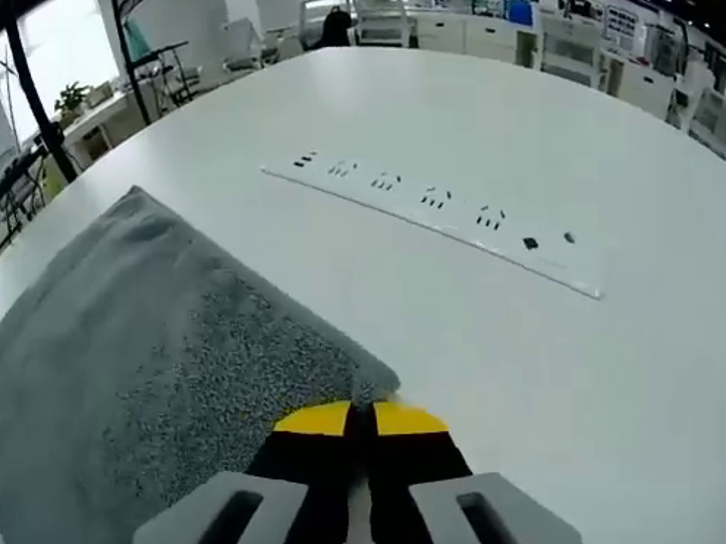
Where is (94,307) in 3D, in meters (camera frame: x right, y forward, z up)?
(-0.195, 0.163, -0.027)

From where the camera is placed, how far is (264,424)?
117 millimetres

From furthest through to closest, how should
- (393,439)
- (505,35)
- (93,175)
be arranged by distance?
(505,35) → (93,175) → (393,439)

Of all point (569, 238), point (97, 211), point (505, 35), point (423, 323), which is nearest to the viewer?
point (423, 323)

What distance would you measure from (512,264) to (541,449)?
0.359 feet

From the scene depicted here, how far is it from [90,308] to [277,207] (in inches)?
6.72

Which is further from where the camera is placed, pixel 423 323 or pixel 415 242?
pixel 415 242

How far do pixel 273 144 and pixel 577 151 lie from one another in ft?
1.11

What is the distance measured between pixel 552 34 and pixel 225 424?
8.185 ft

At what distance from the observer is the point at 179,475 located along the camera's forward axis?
100 mm

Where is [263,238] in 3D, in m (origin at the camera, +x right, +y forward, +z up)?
(-0.070, 0.209, 0.024)

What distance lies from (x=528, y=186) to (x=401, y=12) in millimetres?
2539

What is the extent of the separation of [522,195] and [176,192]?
1.058 ft

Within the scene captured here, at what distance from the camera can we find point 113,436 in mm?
108

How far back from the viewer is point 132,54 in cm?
98.1

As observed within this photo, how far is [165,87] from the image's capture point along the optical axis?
150.0cm

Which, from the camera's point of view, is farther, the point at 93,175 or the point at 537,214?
the point at 93,175

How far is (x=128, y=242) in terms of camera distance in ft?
0.68

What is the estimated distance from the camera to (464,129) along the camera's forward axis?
0.30 m

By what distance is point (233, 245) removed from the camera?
0.21 metres

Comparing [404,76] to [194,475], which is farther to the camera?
[404,76]

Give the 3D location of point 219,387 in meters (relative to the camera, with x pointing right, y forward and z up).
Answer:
(-0.067, 0.128, -0.055)

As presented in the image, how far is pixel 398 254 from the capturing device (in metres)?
0.19
